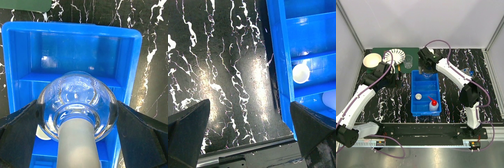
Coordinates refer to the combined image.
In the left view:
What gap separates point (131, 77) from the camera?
208 mm

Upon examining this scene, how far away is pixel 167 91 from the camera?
30.5cm

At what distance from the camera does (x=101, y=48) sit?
275mm

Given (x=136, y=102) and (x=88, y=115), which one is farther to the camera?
(x=136, y=102)

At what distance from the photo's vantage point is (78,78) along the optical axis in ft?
0.39

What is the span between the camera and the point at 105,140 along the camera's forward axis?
337mm

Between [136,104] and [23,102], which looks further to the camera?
[136,104]

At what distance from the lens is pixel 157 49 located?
0.28 metres

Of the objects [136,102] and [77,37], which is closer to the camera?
[77,37]

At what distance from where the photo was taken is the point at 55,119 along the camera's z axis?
114 mm

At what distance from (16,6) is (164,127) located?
0.30m

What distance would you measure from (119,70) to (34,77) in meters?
0.16

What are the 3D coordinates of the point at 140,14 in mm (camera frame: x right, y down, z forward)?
(106, -131, 260)

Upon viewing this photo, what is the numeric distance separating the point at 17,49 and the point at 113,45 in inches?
6.94

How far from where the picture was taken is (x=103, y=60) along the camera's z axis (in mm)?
282

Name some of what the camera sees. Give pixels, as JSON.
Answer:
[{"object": "clear round-bottomed glass flask", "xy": [77, 101]}]

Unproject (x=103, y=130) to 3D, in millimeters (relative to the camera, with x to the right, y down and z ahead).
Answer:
(17, 42, 124)

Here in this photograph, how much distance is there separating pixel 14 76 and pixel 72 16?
0.506 feet
